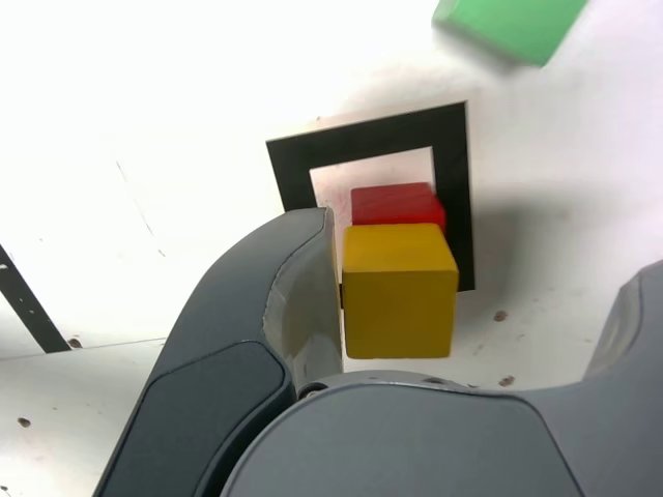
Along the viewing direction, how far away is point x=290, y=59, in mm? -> 182 mm
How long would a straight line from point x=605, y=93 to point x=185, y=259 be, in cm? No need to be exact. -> 23 cm
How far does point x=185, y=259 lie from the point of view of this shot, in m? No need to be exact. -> 0.23 m
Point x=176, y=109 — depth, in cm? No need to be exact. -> 19 cm
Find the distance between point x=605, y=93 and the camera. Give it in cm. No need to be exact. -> 18 cm
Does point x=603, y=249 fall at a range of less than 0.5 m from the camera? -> yes
